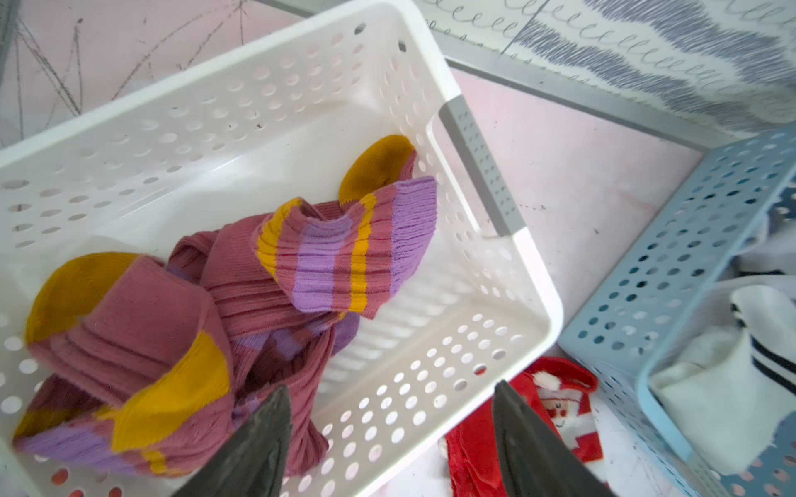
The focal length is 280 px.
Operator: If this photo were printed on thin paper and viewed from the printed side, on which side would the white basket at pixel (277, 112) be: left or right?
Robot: Left.
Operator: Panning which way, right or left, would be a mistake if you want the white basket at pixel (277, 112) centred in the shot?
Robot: Right.
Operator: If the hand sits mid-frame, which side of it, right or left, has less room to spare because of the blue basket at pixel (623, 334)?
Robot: Right.
